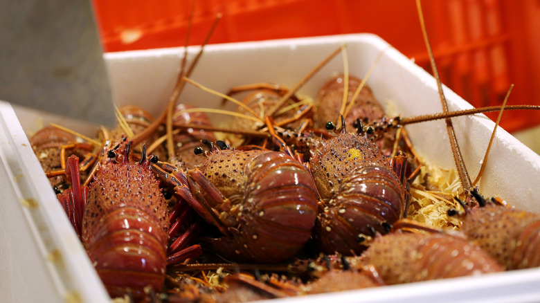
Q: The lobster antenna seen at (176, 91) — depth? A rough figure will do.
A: 810 millimetres, roughly.
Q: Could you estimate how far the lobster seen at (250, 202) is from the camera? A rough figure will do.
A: I'd say 554 millimetres.
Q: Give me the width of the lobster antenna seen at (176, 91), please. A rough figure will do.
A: 7 millimetres or so.
